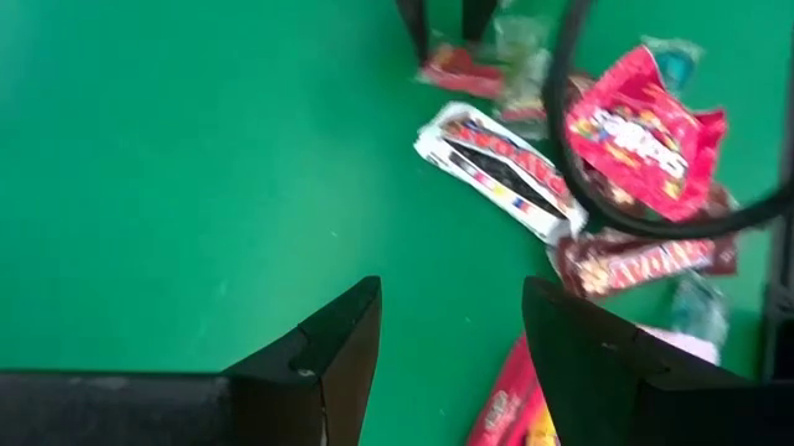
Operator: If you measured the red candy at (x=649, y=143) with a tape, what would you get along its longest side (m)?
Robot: 0.080
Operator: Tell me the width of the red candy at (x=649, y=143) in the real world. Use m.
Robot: 0.053
